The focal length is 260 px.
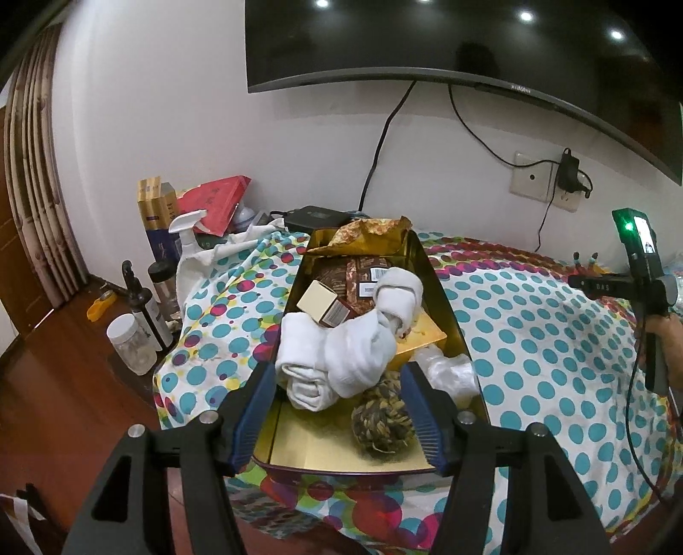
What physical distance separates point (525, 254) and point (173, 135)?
999 mm

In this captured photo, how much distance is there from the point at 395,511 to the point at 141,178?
115.1 cm

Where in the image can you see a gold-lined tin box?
(435, 299)

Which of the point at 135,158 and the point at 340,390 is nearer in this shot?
the point at 340,390

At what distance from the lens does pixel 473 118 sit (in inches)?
14.12

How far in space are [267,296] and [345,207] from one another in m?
0.32

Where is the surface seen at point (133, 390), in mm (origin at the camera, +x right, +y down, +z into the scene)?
(-397, 186, 371)

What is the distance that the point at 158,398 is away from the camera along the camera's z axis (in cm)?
25.5

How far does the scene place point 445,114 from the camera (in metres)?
0.38

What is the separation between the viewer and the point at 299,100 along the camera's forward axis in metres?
0.45

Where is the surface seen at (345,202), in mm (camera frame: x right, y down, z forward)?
(19, -205, 558)

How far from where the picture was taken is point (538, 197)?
0.39 metres

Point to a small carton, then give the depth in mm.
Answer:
(327, 305), 216 mm

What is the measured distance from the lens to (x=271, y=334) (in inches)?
11.44

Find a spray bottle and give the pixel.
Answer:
[188, 231]

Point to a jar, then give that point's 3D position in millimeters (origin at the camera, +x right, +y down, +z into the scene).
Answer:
(130,344), at (-384, 92, 369)

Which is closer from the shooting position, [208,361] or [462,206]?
[208,361]

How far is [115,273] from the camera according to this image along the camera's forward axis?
129.8cm

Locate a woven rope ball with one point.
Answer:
(382, 421)

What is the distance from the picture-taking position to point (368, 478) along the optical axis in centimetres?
12.5

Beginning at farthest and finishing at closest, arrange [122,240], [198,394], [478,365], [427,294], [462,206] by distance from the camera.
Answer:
[122,240] → [462,206] → [427,294] → [478,365] → [198,394]

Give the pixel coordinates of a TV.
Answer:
[448, 43]

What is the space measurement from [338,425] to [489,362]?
0.569 ft
